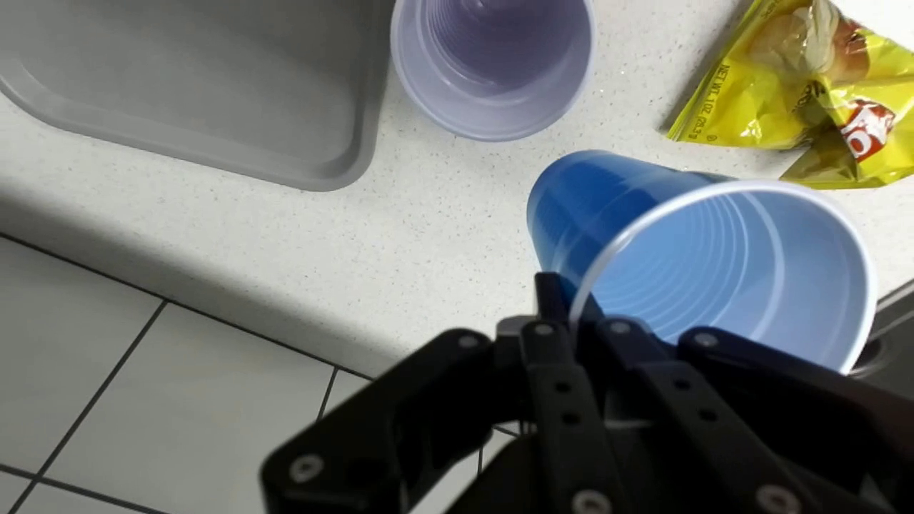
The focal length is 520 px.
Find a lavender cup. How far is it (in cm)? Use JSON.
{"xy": [493, 71], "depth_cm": 29.5}
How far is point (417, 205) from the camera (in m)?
0.454
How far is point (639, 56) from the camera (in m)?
0.351
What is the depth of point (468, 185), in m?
0.434
